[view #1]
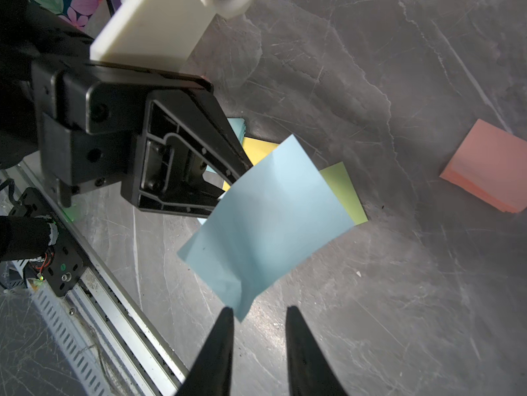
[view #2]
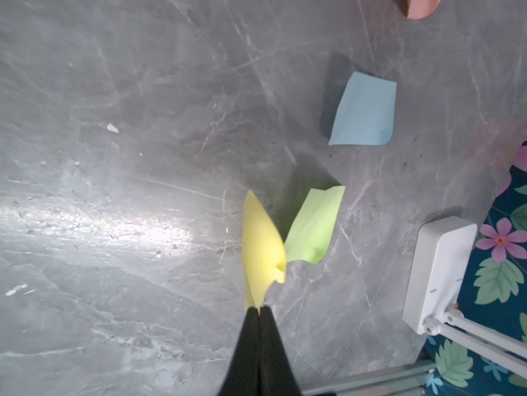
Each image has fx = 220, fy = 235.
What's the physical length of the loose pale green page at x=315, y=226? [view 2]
~64 mm.
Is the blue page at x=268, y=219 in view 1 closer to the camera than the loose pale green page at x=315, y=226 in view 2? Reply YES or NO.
YES.
